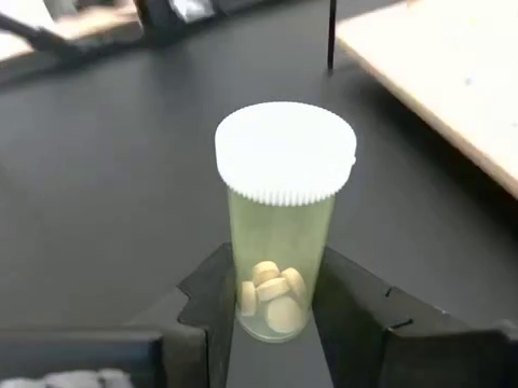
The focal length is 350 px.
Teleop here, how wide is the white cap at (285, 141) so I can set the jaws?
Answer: 29 millimetres
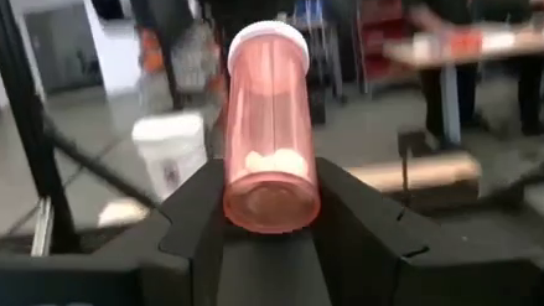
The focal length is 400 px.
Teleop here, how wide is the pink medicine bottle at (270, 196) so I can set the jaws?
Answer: 22 millimetres
